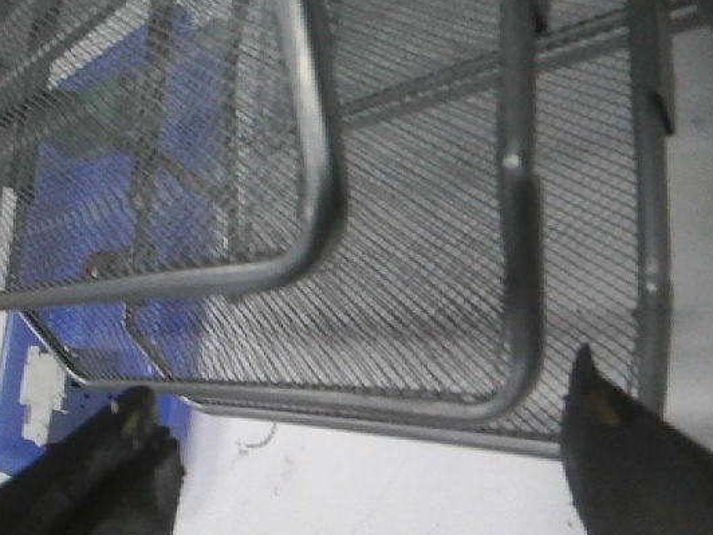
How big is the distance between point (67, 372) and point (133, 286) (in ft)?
0.562

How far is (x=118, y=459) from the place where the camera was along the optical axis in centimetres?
9.4

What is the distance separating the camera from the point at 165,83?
16.1 centimetres

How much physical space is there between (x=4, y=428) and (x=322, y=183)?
0.548 metres

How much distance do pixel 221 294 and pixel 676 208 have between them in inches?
6.61

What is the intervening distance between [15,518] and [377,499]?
0.234 m

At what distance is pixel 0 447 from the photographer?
0.536 metres

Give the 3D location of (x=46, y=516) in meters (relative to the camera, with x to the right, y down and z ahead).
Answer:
(-0.035, 0.028, 0.076)

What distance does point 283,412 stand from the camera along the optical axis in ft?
1.118

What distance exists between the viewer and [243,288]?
0.411 feet

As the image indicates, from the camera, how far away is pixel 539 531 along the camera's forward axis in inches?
9.39

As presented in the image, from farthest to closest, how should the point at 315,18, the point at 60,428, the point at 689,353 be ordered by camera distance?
the point at 60,428 → the point at 689,353 → the point at 315,18

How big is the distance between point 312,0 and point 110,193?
104mm

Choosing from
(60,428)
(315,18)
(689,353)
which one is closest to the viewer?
(315,18)

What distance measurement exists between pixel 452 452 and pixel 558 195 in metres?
0.110

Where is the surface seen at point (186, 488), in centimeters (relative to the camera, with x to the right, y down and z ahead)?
(-10.0, 13.0, 39.4)

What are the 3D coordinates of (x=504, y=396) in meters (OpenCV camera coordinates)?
(0.031, 0.027, 0.141)

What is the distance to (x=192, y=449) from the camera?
39.7cm

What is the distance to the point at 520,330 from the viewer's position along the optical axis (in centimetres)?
12.9

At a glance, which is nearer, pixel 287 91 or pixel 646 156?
pixel 287 91

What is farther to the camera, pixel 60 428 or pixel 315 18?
pixel 60 428

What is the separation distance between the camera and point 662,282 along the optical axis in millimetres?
159

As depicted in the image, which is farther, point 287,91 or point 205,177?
point 205,177
